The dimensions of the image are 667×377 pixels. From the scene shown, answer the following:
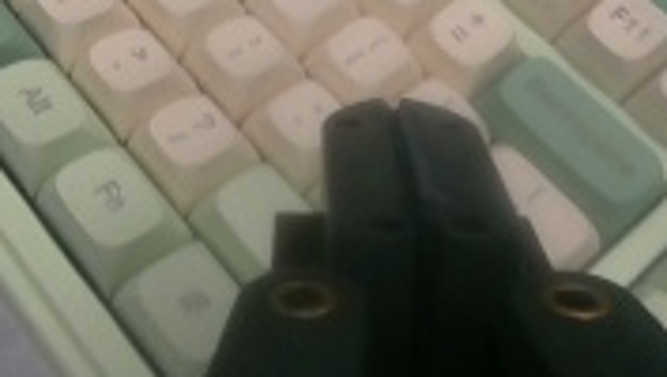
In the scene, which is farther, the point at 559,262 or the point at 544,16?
the point at 544,16

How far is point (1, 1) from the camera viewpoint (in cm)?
15.2

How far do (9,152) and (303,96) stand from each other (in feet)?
0.173

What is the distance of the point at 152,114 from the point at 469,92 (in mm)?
60

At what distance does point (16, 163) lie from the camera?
14.0 cm

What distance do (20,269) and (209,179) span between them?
35mm

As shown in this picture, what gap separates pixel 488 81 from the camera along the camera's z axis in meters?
0.158

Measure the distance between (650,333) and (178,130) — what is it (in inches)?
3.71

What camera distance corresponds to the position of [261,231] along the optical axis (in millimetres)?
134

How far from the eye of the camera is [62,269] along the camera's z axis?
13.5cm

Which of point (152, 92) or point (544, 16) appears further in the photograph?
point (544, 16)

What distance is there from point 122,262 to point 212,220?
0.63 inches

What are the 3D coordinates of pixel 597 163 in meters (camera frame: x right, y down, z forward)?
(0.048, -0.005, 0.149)

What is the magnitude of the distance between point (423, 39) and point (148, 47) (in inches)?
2.09

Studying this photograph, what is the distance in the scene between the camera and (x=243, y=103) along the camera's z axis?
0.149m

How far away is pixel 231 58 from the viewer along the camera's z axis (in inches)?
5.93

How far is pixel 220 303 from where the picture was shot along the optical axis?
0.129 metres

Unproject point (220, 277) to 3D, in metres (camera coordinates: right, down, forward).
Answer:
(-0.018, 0.014, 0.131)

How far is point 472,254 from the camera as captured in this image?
0.075m

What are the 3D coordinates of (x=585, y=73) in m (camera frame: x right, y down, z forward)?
(0.051, -0.023, 0.164)
